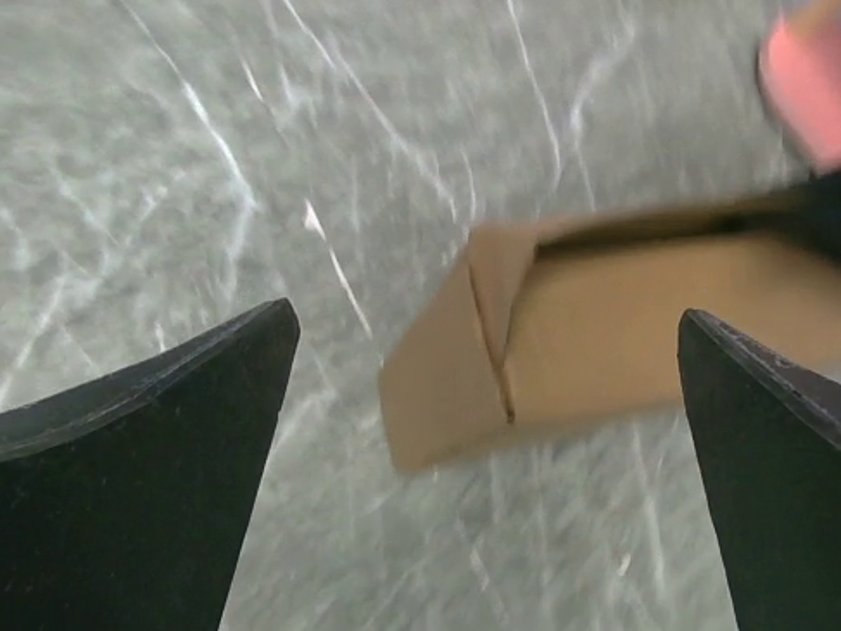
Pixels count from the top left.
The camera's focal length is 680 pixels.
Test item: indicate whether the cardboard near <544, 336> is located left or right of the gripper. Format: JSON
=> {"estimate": "right"}
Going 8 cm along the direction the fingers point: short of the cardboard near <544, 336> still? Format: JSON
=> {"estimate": false}
